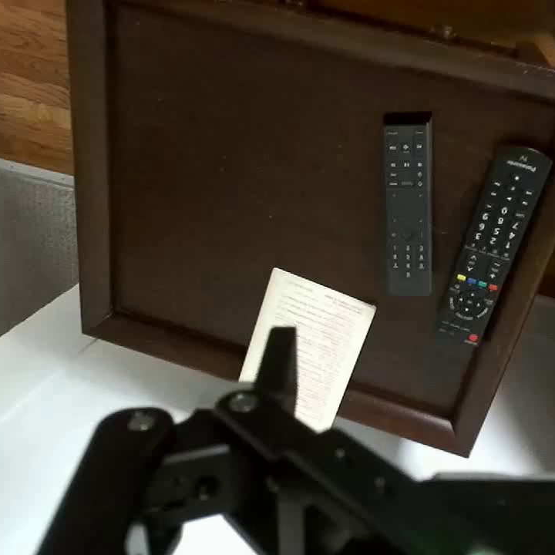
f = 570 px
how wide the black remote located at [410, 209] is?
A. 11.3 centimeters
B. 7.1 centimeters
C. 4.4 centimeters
C.
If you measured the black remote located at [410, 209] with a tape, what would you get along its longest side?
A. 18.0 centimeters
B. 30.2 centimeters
A.
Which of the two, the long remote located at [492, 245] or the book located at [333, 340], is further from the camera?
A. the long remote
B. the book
B.
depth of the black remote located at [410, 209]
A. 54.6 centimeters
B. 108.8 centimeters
A.
